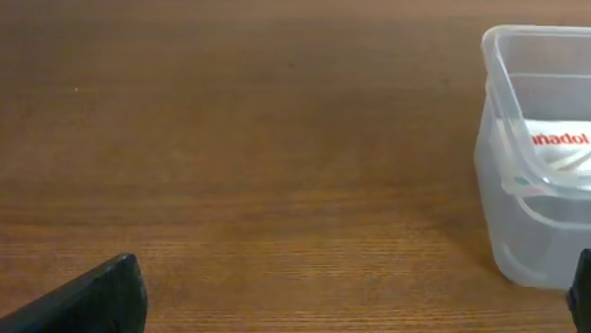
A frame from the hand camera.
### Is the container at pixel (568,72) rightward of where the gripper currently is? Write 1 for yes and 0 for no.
1

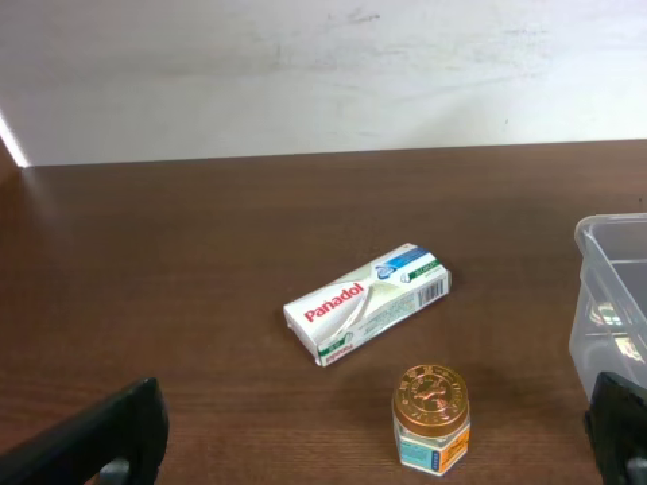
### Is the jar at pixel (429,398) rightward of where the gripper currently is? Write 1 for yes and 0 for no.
1

